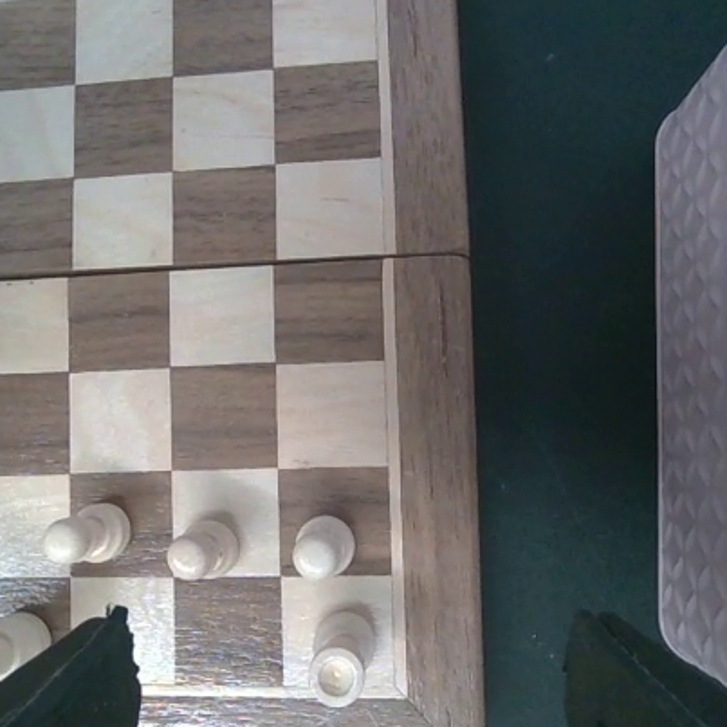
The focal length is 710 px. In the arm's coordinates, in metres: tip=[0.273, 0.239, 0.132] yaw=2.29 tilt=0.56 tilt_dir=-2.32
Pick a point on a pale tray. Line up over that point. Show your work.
Pale tray: pixel (697, 390)
Where the gripper would land: (372, 568)
Error right in the image ~ 0.086 m
Error up in the image ~ 0.046 m
Image right, in the arm's axes = (cos(yaw), sin(yaw)) = (cos(2.29), sin(2.29)) = (-0.659, 0.752)
Image up, in the arm's axes = (-sin(yaw), cos(yaw)) = (-0.752, -0.659)
Move = error right * image right + error up * image up = 0.086 * (-0.659, 0.752) + 0.046 * (-0.752, -0.659) = (-0.091, 0.034) m
New position = tip + move = (0.273, 0.239) + (-0.091, 0.034) = (0.182, 0.273) m
Length of the move = sqrt((-0.091)**2 + 0.034**2) = 0.097 m
Already lined up (within 0.02 m)? 0.097 >= 0.02, so no
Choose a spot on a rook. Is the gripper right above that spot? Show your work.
Rook: pixel (343, 653)
Where the gripper would land: (372, 568)
Error right in the image ~ -0.006 m
Error up in the image ~ -0.016 m
Image right, in the arm's axes = (cos(yaw), sin(yaw)) = (cos(2.29), sin(2.29)) = (-0.659, 0.752)
Image up, in the arm's axes = (-sin(yaw), cos(yaw)) = (-0.752, -0.659)
Move = error right * image right + error up * image up = -0.006 * (-0.659, 0.752) + (-0.016) * (-0.752, -0.659) = (0.016, 0.006) m
New position = tip + move = (0.273, 0.239) + (0.016, 0.006) = (0.289, 0.245) m
Length of the move = sqrt(0.016**2 + 0.006**2) = 0.017 m
Lined up (within 0.02 m)? 0.017 < 0.02, so yes
